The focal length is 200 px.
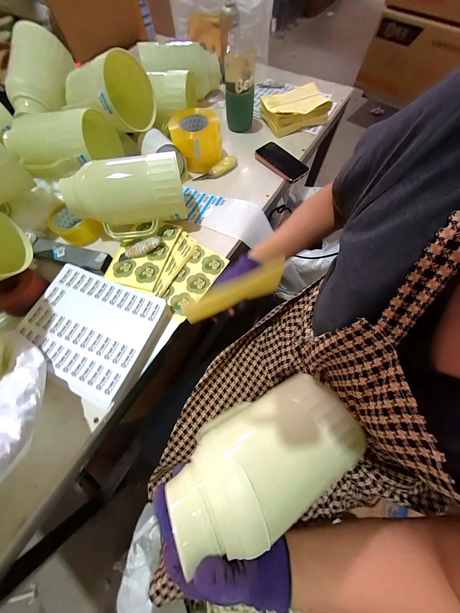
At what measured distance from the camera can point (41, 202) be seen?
494 millimetres

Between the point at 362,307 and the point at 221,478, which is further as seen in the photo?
the point at 221,478

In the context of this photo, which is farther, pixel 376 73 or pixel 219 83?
pixel 376 73

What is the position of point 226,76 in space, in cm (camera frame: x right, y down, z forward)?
(-0.9, -64.0, 54.9)

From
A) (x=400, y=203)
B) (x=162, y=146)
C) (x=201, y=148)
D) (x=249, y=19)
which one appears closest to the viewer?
(x=400, y=203)

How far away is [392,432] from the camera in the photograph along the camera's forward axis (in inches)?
7.87

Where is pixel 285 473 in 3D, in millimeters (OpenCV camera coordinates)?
(64, 191, 227)

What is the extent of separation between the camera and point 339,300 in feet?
0.761

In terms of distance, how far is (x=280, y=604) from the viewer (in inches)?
8.37

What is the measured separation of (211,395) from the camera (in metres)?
0.376

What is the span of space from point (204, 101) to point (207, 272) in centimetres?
69.3

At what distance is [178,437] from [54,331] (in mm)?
317

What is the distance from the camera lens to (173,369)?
2.597 ft

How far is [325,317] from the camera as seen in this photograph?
255mm

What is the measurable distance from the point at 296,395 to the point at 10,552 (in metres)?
0.502

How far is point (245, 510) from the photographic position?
8.43 inches

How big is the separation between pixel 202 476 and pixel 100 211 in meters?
0.518

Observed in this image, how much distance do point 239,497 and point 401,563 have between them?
20.9 cm

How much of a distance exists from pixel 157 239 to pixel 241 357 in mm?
324

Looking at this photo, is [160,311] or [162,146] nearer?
[160,311]

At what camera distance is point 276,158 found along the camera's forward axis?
593 millimetres

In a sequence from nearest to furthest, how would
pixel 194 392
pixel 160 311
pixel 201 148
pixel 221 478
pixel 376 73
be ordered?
pixel 221 478
pixel 194 392
pixel 160 311
pixel 201 148
pixel 376 73

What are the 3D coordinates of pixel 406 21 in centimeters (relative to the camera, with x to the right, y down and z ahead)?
(85.8, -138.7, 96.3)
